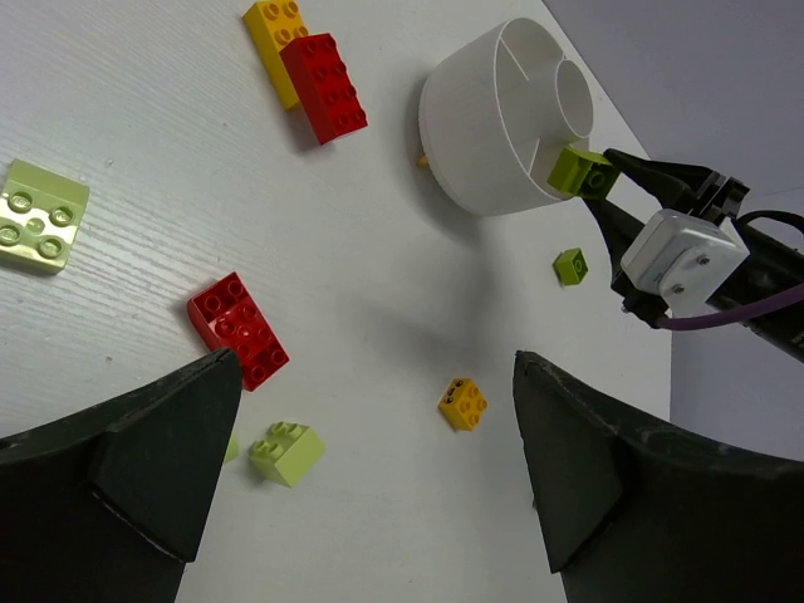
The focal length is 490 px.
Question: Which way should the camera turn, right or left, for the dark green lego located at (584, 175) to leave the frame before whatever is at the centre of the current view does?
Answer: left

Question: Would the dark green lego located at (584, 175) have to move rightward in the picture to reach its centre?
Answer: no

Question: If the red lego located at (224, 314) were perfectly sharp in this shot, would any blur on the small orange-yellow lego located at (461, 405) come from it being behind the focus or in front of the focus?
Answer: behind the focus

Question: Of the statements the small orange-yellow lego located at (461, 405) is nearer or the red lego located at (224, 314) is nearer, regarding closeness to the lens, which one holds?
Answer: the red lego is nearer

Question: If a laser pointer's dot moved from the red lego located at (224, 314) to the small orange-yellow lego located at (461, 405) on a screen displaying this picture, would it travel left or right?
Answer: right

Question: Poking the red lego located at (224, 314) so it drifts toward the small orange-yellow lego located at (461, 405): left or right side, as the camera sees it?
Answer: left

